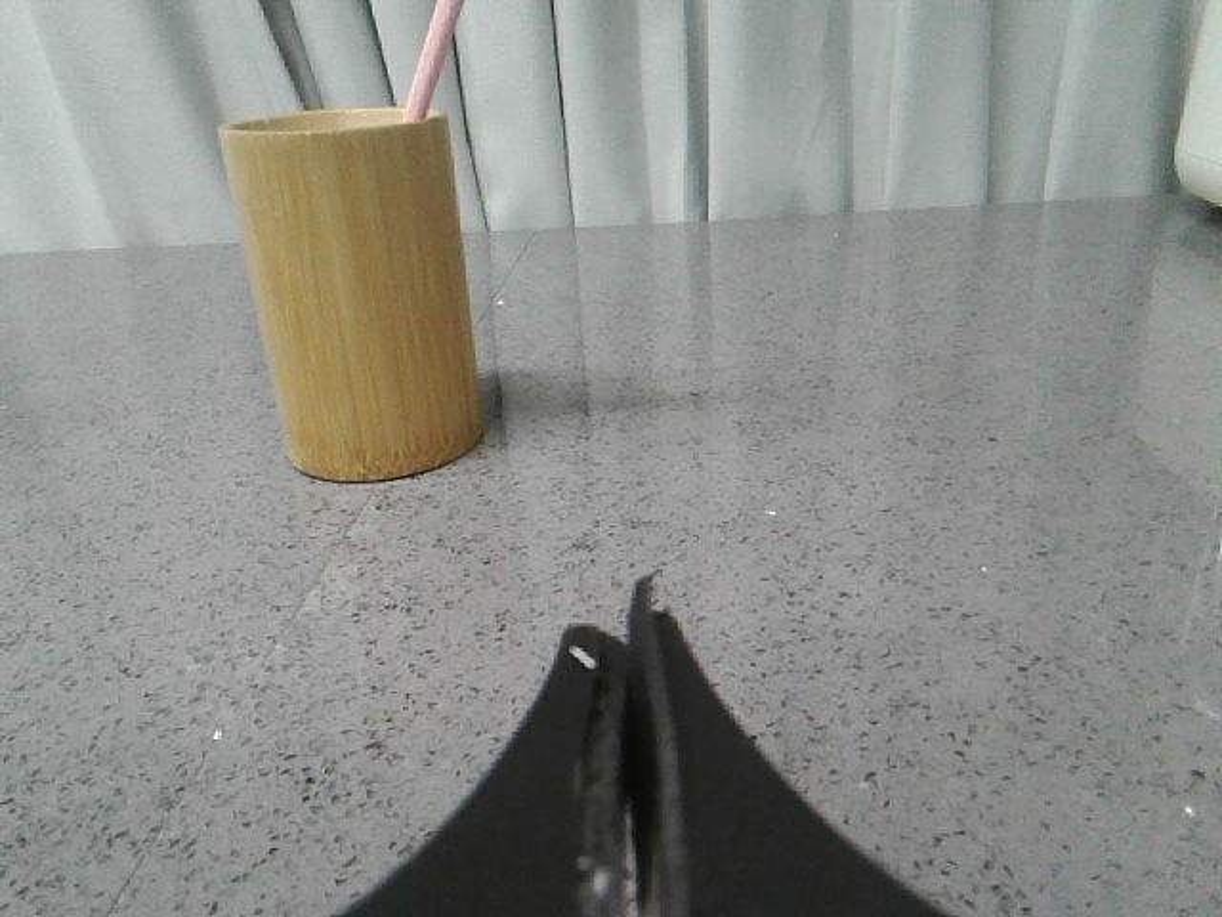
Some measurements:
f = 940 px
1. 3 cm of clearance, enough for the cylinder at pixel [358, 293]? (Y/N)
N
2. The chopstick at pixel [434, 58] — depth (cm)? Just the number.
32.5
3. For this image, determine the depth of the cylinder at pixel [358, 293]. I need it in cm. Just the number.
33.4
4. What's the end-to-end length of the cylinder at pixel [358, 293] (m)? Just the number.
0.150
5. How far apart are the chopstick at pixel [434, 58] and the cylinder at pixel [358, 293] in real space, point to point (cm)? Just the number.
8.5
